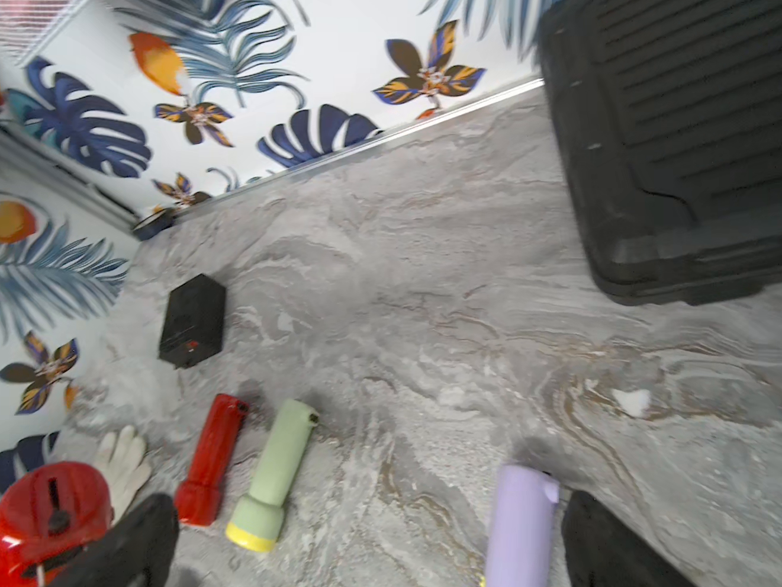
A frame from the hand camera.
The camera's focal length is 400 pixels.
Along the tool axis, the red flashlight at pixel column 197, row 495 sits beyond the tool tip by 21 centimetres.
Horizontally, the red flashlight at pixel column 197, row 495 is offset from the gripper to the left.
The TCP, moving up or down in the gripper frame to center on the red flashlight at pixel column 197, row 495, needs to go 26 centimetres down.
